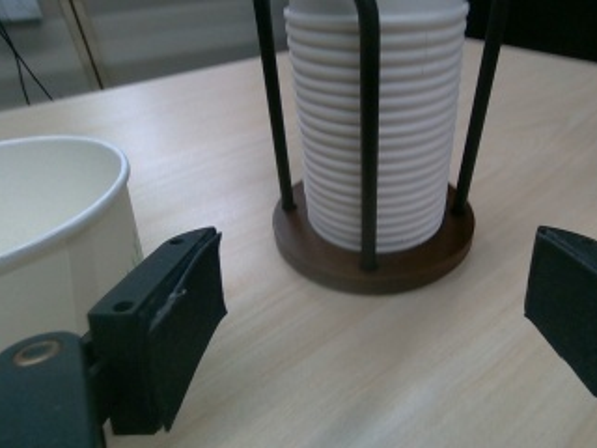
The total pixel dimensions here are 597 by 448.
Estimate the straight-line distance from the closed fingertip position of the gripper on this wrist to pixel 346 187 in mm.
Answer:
65

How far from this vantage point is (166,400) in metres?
0.073

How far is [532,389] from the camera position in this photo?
0.460 feet

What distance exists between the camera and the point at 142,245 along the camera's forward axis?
226 mm

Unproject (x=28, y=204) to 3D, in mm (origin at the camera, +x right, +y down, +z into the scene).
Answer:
(-95, -7, 151)

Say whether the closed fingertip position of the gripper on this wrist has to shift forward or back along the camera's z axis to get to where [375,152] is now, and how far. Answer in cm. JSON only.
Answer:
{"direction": "forward", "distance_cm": 3.5}

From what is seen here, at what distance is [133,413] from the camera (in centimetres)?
7.0

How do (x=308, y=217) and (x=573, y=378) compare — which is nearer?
(x=573, y=378)

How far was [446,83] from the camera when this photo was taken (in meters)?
0.152

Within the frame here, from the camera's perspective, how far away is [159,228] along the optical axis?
238mm

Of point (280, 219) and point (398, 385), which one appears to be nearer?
point (398, 385)

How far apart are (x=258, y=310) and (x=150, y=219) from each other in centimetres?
10.2

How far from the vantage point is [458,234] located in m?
0.195

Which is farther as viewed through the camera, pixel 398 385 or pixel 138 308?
pixel 398 385

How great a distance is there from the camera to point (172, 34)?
58.62 inches

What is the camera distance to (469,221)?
202 millimetres

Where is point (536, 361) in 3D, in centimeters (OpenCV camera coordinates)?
(9.3, 5.3, 14.9)

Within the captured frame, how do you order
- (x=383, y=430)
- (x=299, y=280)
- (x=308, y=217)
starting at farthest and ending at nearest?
(x=308, y=217) → (x=299, y=280) → (x=383, y=430)

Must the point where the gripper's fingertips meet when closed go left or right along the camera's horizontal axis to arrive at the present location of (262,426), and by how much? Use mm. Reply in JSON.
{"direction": "left", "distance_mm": 32}

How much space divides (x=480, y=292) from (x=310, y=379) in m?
0.088

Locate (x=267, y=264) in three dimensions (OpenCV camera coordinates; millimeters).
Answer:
(-15, 20, 207)

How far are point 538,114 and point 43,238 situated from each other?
37.4 cm

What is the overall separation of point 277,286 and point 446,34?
127 millimetres

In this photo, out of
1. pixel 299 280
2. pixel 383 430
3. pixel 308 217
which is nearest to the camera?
pixel 383 430

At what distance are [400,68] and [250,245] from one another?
12.0 cm

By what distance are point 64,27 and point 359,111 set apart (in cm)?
149.4

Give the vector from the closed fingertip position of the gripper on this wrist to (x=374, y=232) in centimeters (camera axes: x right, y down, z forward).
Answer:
(1.2, -0.4, 5.6)
